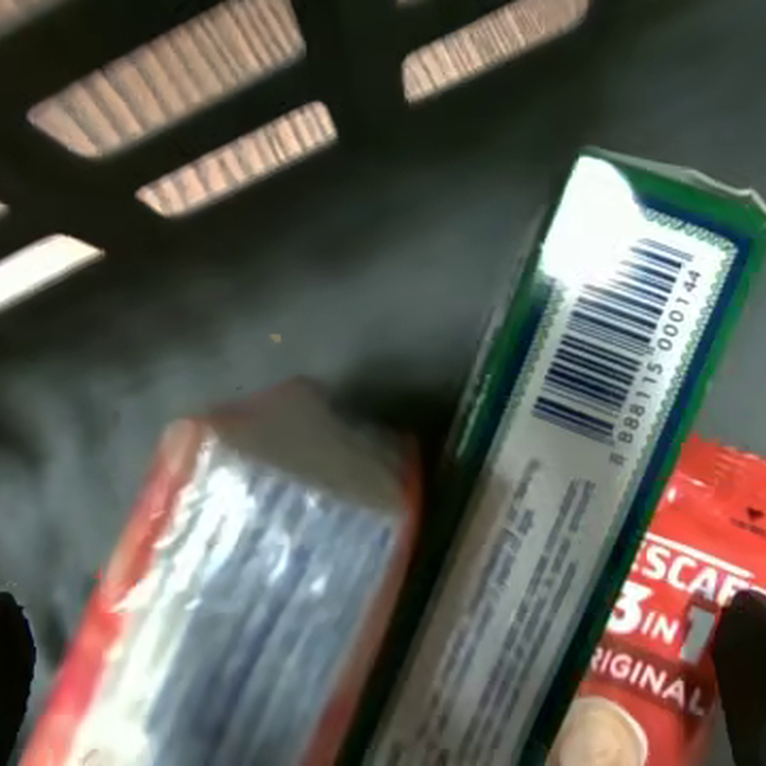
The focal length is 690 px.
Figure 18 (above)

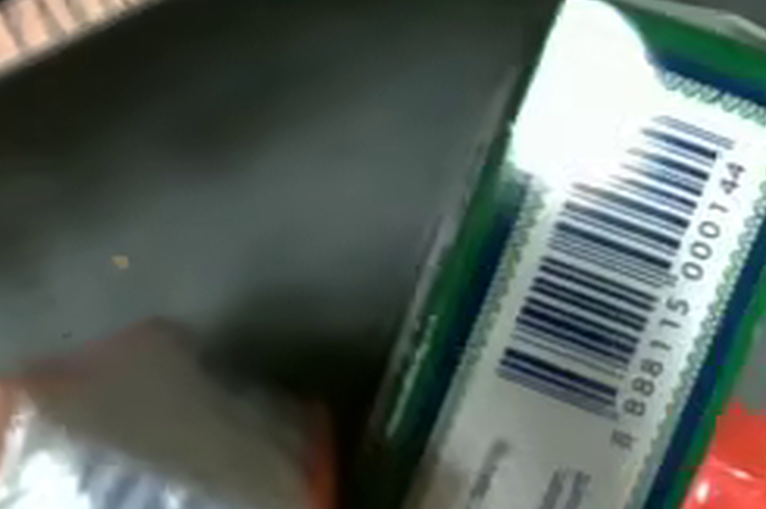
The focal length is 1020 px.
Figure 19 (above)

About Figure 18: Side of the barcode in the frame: right.
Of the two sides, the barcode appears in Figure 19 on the right.
